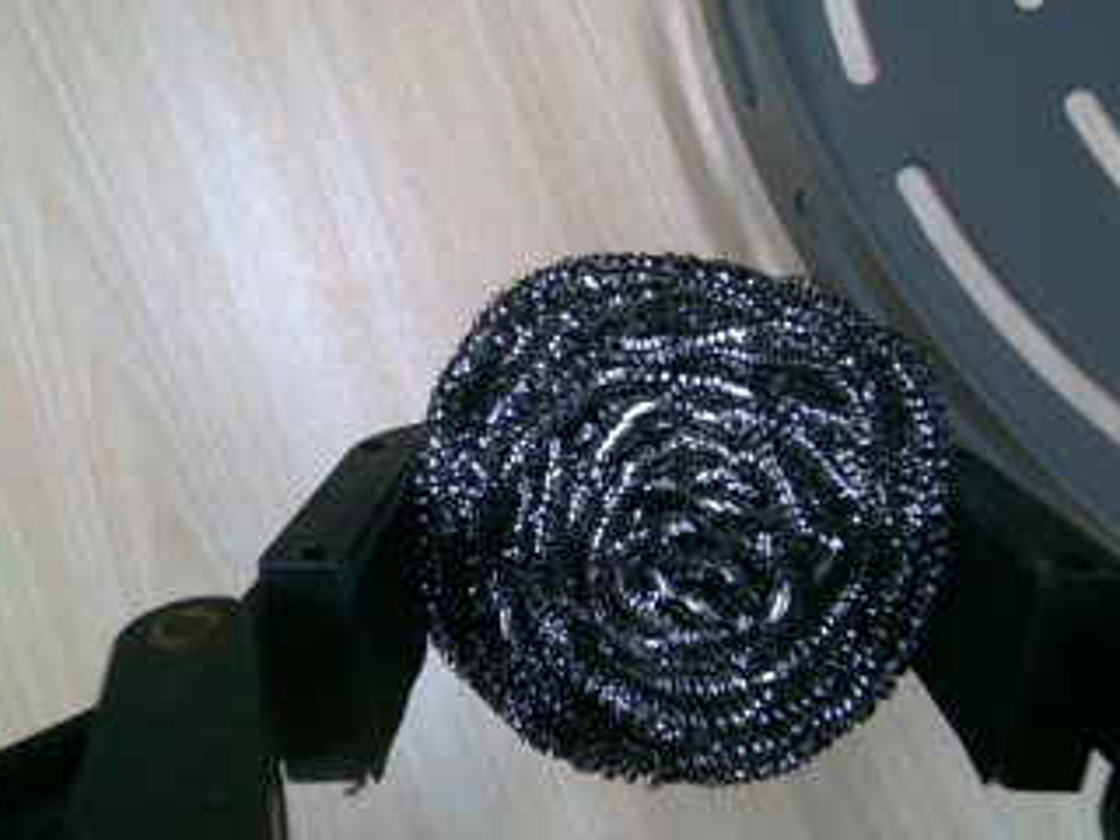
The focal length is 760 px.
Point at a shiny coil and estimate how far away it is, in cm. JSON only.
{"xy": [687, 463], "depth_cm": 7.0}
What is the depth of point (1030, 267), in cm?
17.1
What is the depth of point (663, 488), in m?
0.070
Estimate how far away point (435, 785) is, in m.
0.184
